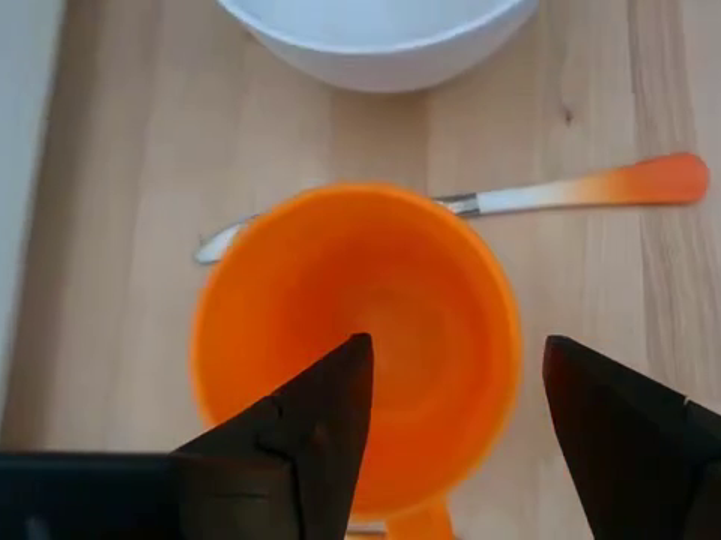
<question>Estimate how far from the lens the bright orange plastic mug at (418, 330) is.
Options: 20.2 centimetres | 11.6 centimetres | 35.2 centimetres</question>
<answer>20.2 centimetres</answer>
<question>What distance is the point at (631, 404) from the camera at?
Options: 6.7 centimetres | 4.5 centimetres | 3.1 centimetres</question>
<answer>6.7 centimetres</answer>
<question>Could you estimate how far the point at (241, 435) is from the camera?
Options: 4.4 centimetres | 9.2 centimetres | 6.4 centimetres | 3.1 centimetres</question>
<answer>6.4 centimetres</answer>
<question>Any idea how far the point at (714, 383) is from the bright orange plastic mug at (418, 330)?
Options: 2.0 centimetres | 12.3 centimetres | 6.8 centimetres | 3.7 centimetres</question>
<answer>12.3 centimetres</answer>
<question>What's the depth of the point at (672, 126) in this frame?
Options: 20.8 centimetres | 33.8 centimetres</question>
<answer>20.8 centimetres</answer>
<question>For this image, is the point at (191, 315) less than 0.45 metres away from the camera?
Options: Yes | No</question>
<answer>Yes</answer>
